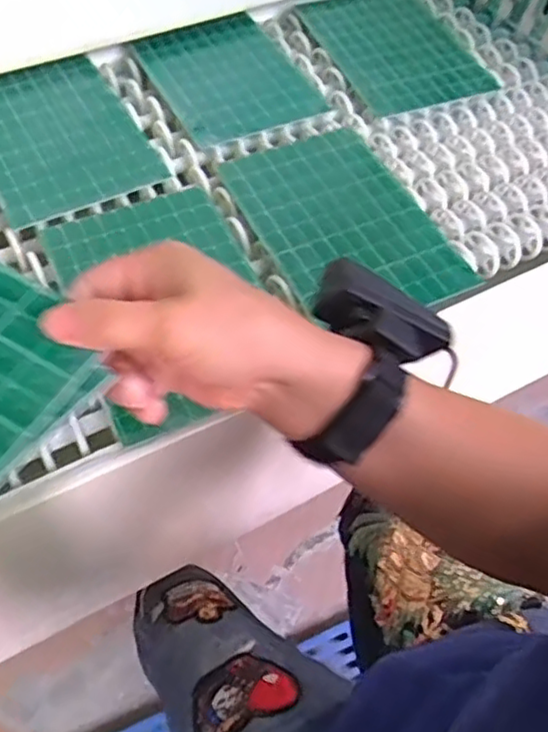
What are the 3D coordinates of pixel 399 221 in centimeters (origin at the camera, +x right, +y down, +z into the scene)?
(10.4, -12.0, 54.4)

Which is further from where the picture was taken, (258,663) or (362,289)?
(258,663)

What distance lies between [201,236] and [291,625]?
99.0cm

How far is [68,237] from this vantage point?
50.0 cm

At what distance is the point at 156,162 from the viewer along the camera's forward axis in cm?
55.4

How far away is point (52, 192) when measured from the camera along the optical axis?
0.53 meters

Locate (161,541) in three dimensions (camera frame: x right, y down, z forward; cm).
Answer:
(-12.1, 18.8, 70.2)

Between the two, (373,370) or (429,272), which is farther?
(429,272)

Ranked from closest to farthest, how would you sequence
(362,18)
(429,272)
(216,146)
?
(429,272) < (216,146) < (362,18)

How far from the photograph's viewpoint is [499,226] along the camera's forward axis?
568 millimetres

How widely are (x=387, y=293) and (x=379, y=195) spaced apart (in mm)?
255

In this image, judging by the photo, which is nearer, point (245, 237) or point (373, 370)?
point (373, 370)

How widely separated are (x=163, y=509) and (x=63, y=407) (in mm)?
439

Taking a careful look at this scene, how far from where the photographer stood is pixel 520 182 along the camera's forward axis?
604 mm

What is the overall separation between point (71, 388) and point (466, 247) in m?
0.39

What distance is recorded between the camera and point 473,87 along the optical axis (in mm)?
655

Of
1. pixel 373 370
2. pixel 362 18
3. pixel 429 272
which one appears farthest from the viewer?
pixel 362 18

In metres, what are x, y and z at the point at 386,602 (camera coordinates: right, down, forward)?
(0.112, 0.237, 0.671)

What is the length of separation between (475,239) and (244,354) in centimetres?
35.0

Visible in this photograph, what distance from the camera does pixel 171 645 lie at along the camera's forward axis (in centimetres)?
66.2

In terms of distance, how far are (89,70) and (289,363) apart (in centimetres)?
48.6

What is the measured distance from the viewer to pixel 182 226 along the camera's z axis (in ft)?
1.70

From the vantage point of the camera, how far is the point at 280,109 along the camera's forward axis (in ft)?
2.00
